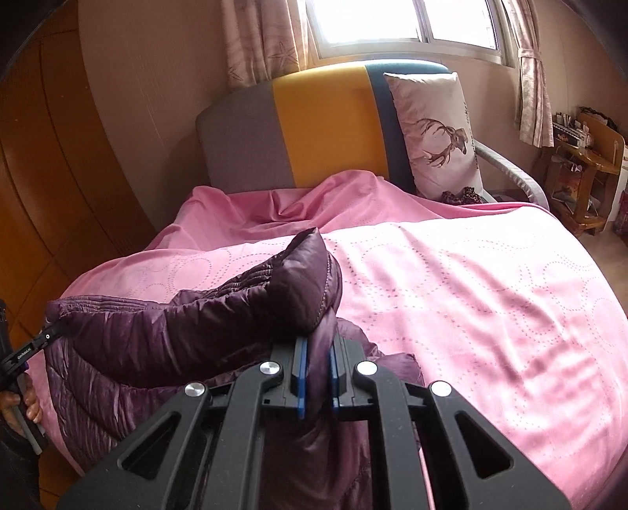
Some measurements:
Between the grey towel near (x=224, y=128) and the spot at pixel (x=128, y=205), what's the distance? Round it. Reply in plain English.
I can't spot any grey towel.
I need to know which is nearer the camera, the spot at pixel (x=387, y=224) or the spot at pixel (x=393, y=284). Reply in plain English.
I'd say the spot at pixel (x=393, y=284).
Is a deer-print pillow in the frame?
Yes
What depth would a depth sensor at the camera report for the pink bedspread near (x=471, y=294)? Round it. Reply in plain English.
Roughly 28 cm.
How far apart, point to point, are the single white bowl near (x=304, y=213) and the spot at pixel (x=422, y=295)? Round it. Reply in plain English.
I can't spot any single white bowl.
Compute the depth of the spot at pixel (x=150, y=129) in camera coordinates. Round it. Reply in plain English.
Around 103 cm.
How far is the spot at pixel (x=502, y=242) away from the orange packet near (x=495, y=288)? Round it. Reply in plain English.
I don't see the orange packet anywhere in the frame.
